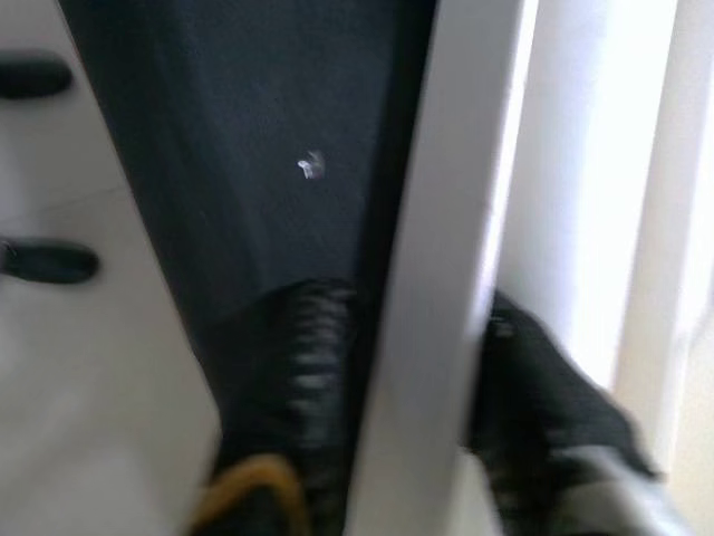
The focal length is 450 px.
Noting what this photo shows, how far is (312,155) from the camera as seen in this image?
0.103 metres

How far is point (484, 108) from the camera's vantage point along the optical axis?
0.080m

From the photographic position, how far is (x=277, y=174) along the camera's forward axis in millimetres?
101

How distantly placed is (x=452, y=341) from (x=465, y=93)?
4.5 centimetres

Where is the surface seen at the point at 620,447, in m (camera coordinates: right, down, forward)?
(0.036, 0.026, 0.063)

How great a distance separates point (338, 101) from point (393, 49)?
0.018m

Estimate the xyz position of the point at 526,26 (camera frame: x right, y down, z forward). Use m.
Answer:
(0.030, -0.042, 0.080)

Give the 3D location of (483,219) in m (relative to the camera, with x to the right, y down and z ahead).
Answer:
(0.021, -0.007, 0.074)

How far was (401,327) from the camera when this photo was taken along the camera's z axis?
8.4cm

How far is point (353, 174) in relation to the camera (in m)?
0.105

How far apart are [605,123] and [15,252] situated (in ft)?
2.153

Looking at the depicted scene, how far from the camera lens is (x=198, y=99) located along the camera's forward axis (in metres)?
0.097

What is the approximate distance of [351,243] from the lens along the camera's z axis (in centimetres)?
10.5

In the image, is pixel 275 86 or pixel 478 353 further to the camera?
pixel 275 86

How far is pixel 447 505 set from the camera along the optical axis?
73 millimetres

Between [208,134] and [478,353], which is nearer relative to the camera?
[478,353]

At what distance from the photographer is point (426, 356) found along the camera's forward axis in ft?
0.251

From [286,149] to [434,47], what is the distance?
0.125 ft
